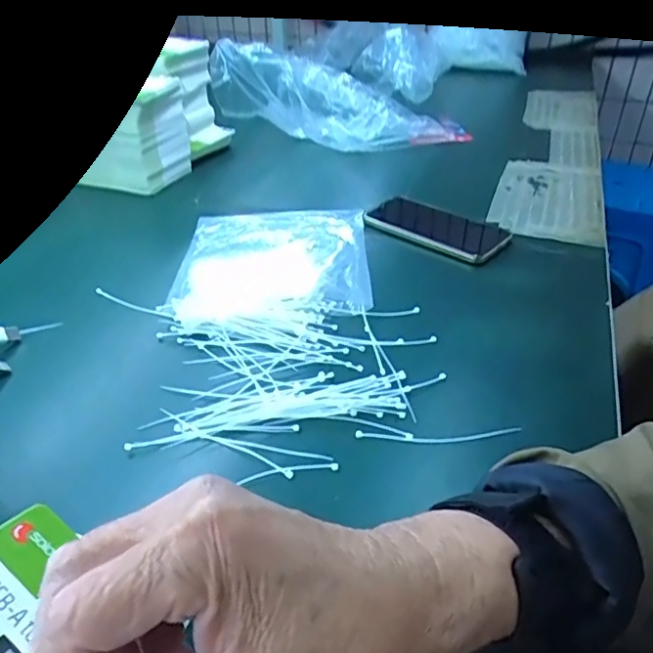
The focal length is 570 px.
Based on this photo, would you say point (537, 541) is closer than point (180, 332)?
Yes

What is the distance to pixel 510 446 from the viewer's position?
0.406 metres

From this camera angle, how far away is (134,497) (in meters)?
0.395

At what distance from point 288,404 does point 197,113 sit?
0.571 metres

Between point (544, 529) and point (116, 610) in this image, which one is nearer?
point (116, 610)

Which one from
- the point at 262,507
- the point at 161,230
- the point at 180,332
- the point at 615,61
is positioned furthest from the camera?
the point at 615,61

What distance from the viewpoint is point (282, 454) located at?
0.396 m

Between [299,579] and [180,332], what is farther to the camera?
[180,332]

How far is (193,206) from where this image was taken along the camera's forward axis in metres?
0.728

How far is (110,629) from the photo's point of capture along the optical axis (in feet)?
0.522

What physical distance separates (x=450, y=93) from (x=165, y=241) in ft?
2.108

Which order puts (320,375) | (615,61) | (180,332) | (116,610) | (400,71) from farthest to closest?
(615,61)
(400,71)
(180,332)
(320,375)
(116,610)

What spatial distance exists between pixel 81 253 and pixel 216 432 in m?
0.312

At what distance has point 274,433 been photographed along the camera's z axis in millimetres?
411

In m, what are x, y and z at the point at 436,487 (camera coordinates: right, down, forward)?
(0.075, 0.109, 0.389)

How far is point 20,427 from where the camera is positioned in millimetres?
436

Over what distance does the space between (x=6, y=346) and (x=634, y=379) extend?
42.43 inches

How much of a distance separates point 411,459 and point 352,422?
49 millimetres

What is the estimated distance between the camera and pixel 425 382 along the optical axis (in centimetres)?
45.1

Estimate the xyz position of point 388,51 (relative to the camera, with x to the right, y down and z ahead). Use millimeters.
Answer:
(116, -515, 1069)

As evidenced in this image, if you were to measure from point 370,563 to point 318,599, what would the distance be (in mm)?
26

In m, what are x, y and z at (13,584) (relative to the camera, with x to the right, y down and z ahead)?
(-0.117, 0.096, 0.213)

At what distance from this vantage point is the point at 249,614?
17.0cm
